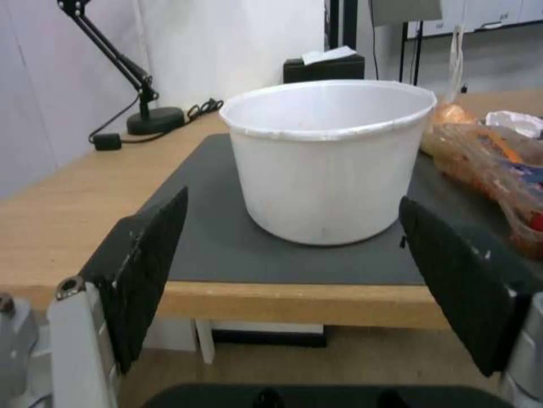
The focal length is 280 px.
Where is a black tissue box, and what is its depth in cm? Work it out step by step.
Position in the image: (349, 67)
Opposite edges: (283, 70), (364, 66)
Span in pixels = √((364 − 283)² + (70 − 66)²) = 81 px
Real span ≈ 19.0 cm
Depth = focal length × real span / span in pixels = 280 × 19.0 / 81 = 65.7 cm
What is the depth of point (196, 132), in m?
0.630
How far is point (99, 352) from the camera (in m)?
0.066
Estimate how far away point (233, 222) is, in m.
0.319
